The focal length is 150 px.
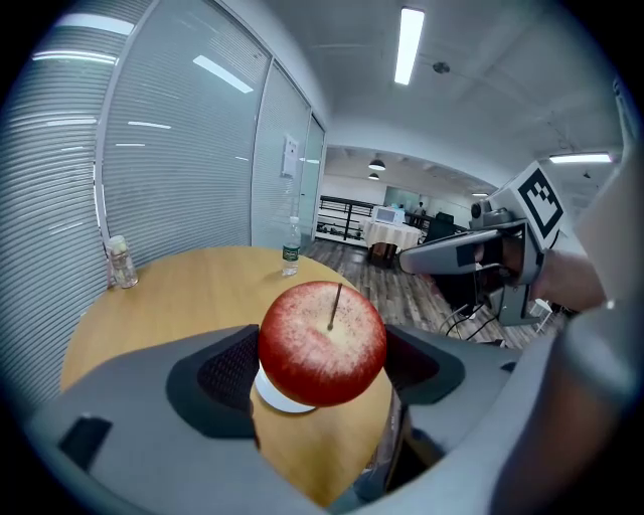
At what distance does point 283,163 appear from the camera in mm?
1554

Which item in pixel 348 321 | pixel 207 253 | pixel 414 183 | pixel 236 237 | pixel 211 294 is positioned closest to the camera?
pixel 348 321

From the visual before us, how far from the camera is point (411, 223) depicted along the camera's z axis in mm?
3058

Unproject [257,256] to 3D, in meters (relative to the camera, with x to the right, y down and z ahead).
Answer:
(-0.318, 0.005, 0.701)

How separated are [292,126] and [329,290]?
214.7 centimetres

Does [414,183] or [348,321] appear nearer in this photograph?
[348,321]

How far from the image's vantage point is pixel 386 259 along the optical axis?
2819 millimetres

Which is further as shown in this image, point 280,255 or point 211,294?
point 280,255

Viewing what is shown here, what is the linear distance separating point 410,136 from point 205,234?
3753 millimetres

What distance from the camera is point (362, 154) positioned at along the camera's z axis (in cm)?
414.2

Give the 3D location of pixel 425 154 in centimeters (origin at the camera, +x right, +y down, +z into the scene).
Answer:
(208.9, -207.6, 239.6)

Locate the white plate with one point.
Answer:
(277, 395)

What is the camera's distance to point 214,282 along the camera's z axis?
47.1 cm

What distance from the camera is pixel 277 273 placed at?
594mm

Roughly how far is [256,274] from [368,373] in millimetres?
582

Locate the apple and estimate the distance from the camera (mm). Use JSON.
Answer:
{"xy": [323, 344], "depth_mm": 58}

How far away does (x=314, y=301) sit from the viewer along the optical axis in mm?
74

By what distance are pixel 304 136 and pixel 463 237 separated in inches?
96.85

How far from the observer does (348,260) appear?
2.69 meters
